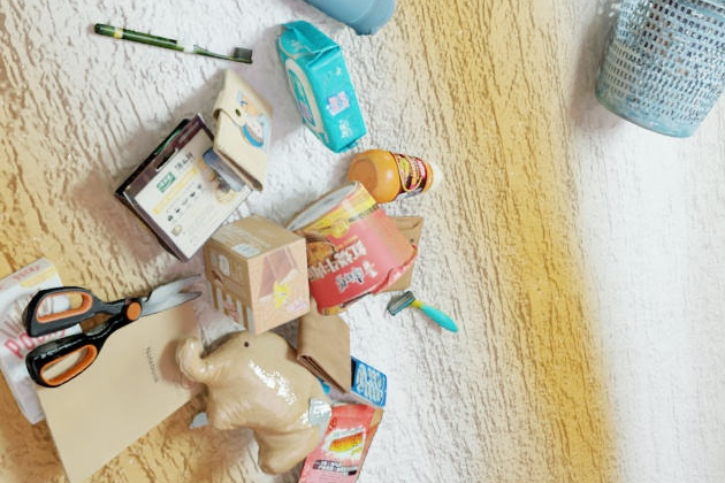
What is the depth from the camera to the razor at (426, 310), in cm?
143.3
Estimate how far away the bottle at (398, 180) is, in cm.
129.6
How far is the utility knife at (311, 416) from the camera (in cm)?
129.9
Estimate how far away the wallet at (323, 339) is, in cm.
129.0
